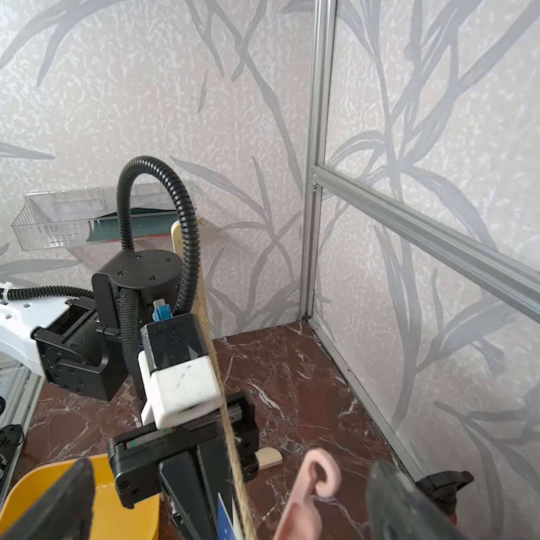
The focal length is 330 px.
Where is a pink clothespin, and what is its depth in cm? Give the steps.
Position in the image: (306, 527)
Endpoints: (284, 510), (321, 527)
Span in the image = √((321 - 284)² + (527 - 510)²) = 41 px
Real span ≈ 1.4 cm
Depth = focal length · real span / span in the image = 330 · 1.4 / 41 = 11.3 cm
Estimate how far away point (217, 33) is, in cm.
63.9
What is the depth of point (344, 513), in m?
0.53
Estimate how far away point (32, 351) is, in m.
0.29
